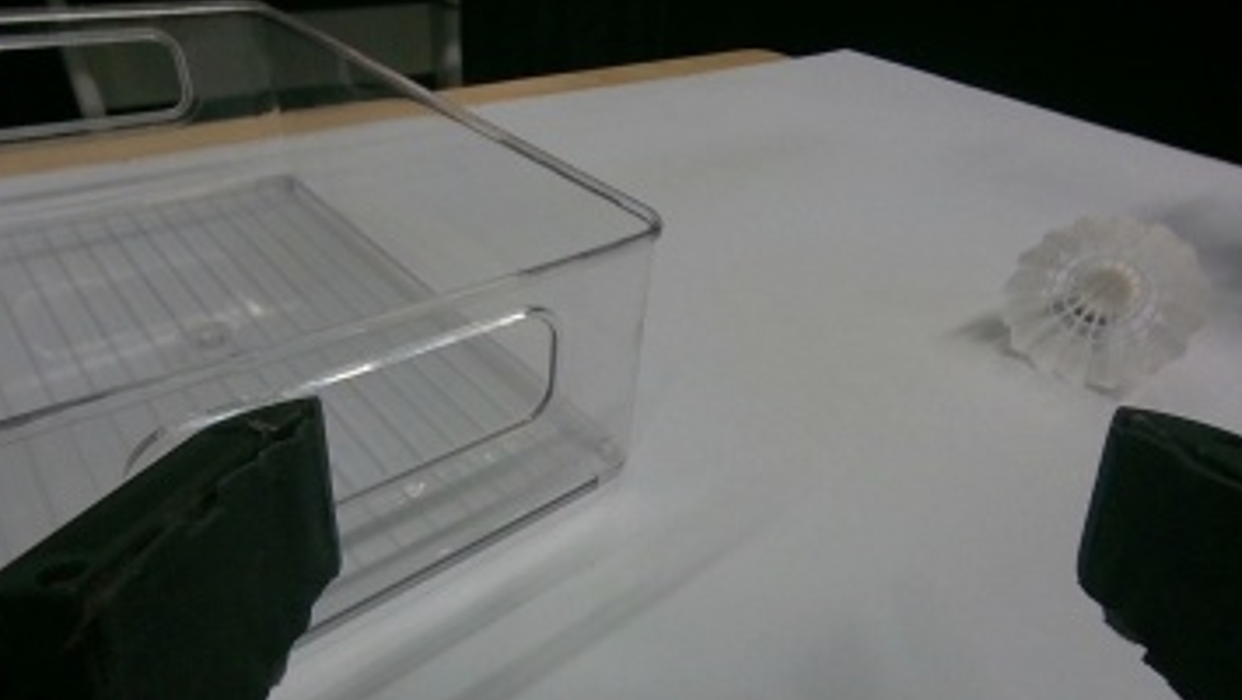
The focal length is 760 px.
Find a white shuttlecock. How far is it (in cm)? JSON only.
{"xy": [1107, 285], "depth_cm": 28.0}
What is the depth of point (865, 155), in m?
0.471
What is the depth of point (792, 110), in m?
0.527
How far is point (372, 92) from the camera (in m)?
0.270
